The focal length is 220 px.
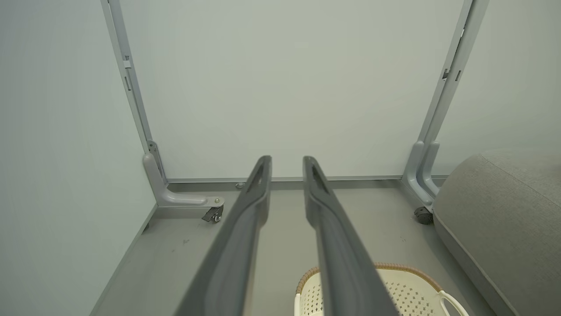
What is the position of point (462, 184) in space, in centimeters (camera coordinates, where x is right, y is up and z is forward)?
(48.0, -8.5, 55.0)

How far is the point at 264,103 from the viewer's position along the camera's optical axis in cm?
68.3

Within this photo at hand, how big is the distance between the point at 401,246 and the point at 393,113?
43.5 centimetres

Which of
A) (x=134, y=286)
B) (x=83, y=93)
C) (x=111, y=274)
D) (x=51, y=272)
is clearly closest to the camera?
(x=51, y=272)

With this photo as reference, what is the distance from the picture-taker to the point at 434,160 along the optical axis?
837mm

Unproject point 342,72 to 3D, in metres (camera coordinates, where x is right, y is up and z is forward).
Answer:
(0.192, 0.244, 0.656)

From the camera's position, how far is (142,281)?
54.8 cm

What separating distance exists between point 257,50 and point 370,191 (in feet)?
2.268

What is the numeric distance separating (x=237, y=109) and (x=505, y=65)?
2.983ft

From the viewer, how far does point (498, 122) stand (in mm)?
786

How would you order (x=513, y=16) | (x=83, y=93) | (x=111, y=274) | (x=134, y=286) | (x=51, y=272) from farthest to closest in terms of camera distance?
(x=513, y=16), (x=134, y=286), (x=111, y=274), (x=83, y=93), (x=51, y=272)

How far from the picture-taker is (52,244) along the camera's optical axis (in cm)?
32.9

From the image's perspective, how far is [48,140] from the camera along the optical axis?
12.73 inches

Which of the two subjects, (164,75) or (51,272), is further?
(164,75)

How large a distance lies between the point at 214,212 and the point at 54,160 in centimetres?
43.6

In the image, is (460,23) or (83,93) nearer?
(83,93)

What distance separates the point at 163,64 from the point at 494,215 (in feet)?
2.985

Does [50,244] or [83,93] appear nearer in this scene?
[50,244]

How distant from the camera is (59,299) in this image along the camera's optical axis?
33.3 cm

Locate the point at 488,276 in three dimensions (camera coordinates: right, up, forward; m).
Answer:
(0.476, -0.284, 0.461)

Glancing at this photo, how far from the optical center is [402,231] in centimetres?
71.7

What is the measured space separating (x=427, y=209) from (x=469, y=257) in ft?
0.776

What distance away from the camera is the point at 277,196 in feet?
2.758
